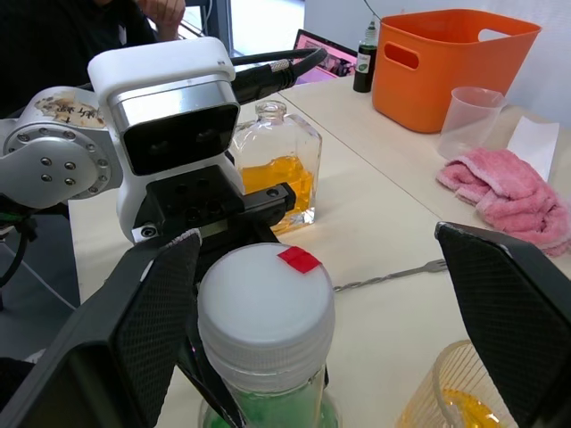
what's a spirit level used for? it's used to check whether a surface is perfectly horizontal or vertical.
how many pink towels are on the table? there's one pink towel on the table.
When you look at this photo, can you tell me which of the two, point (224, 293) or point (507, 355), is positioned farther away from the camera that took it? Point (224, 293).
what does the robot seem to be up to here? it seems to be handling bottles and cups of coloured liquid on a table, maybe for mixing or pouring.
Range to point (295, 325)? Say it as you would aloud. Nine centimetres.
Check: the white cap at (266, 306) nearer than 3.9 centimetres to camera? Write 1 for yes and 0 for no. 0
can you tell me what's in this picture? a robot gripper's view of a pale table with a white-capped container of green liquid, a glass bottle of orange liquid, a cup with some orange liquid, an orange basket, a pink towel and another robot arm with a camera on it.
